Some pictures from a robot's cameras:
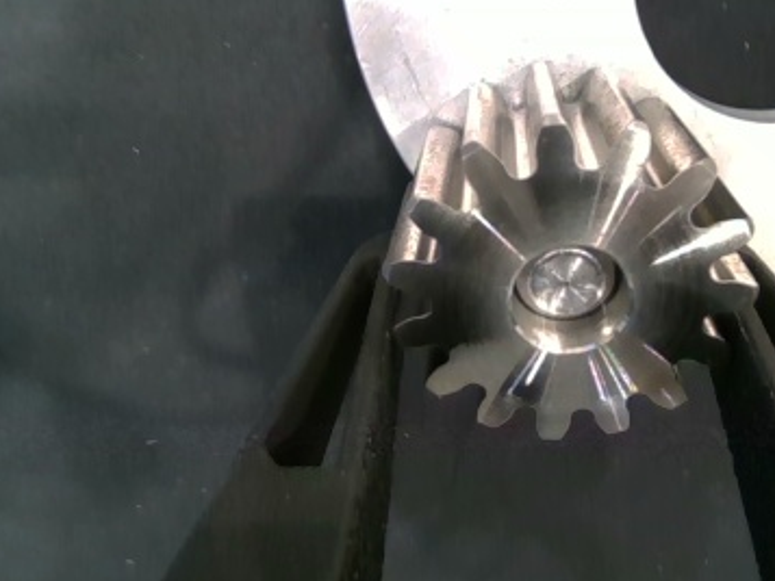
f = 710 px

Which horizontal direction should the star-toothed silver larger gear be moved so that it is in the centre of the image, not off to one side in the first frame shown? left
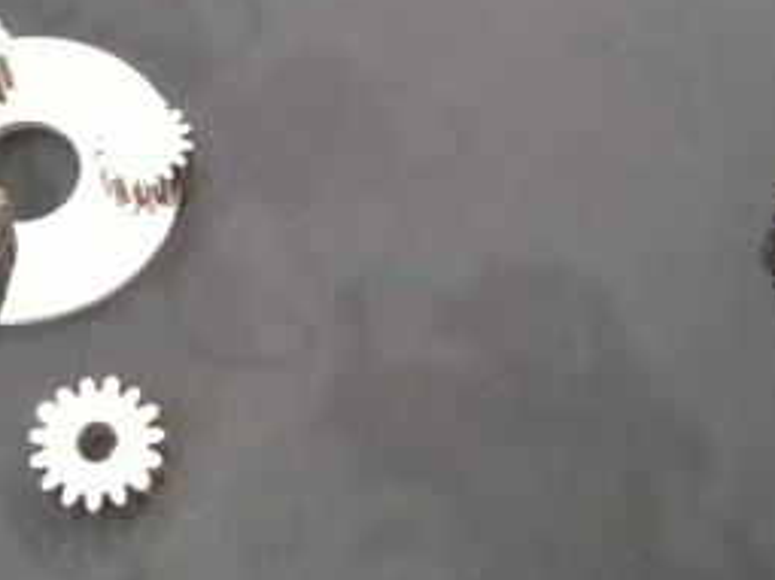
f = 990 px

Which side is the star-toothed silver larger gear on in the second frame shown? left
